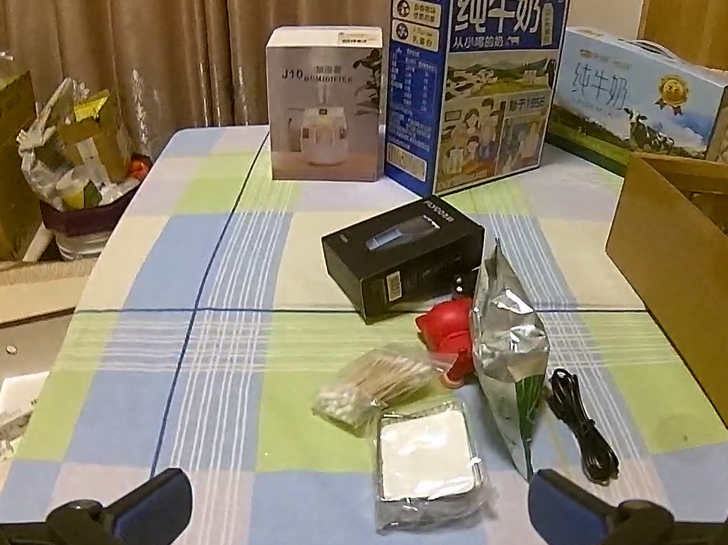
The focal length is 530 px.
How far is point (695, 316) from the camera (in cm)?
40.7
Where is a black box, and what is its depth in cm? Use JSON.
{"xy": [401, 255], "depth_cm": 44.1}
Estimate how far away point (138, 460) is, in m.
0.342
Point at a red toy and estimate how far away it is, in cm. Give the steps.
Location: (444, 329)
Endpoints: (440, 303), (472, 372)
Size in pixels = sqrt((472 - 440)^2 + (372 - 303)^2) = 76 px
True size: about 6.1 cm
Distance = focal length * true size / size in pixels = 530 * 6.1 / 76 = 42.5 cm
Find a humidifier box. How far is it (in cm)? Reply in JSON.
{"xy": [323, 71], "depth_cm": 54.1}
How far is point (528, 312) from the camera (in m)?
0.385
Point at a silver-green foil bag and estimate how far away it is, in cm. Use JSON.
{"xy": [507, 331], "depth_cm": 37.4}
